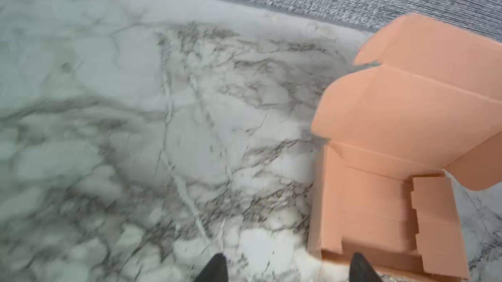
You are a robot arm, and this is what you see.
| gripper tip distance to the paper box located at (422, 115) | 0.19 m |
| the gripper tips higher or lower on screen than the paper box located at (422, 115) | lower |
